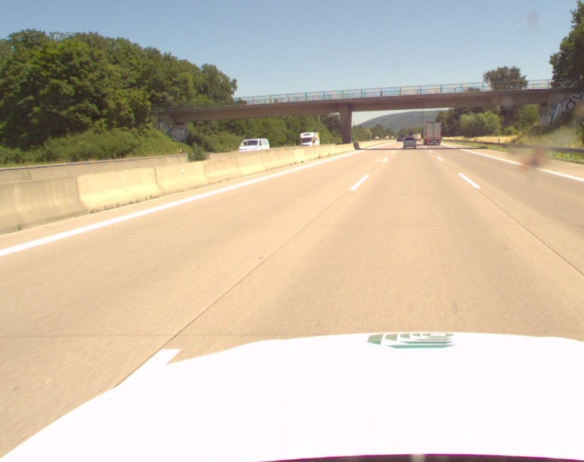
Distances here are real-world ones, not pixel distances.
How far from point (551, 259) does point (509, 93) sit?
183 ft

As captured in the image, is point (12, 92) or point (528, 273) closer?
point (528, 273)

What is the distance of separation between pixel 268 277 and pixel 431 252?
2189 mm

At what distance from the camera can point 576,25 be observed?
4872 centimetres

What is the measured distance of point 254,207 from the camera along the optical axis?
1238 centimetres

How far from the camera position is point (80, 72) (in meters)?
69.3

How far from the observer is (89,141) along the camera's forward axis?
6858 cm

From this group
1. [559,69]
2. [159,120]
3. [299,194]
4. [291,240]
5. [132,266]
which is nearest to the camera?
[132,266]

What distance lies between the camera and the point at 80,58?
2722 inches

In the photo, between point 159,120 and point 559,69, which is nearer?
point 559,69

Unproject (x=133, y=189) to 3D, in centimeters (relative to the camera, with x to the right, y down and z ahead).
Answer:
(-385, -115, 1469)

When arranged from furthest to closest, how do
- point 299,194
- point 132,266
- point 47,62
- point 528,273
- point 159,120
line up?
point 159,120 > point 47,62 > point 299,194 > point 132,266 > point 528,273

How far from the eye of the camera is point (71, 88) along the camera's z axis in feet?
226

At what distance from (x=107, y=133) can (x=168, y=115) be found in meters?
9.41

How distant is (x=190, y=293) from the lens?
5815mm

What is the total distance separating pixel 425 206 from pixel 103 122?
65.1m

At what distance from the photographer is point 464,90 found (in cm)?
5761

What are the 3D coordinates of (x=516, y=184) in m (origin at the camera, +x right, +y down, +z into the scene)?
(6.73, -1.28, 15.00)

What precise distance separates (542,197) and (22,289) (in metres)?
10.3

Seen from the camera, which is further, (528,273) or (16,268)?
(16,268)

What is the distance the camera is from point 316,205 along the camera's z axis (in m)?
12.2

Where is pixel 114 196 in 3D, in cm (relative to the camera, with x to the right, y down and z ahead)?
(-401, -91, 1376)

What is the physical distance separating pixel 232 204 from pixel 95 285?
6946 mm
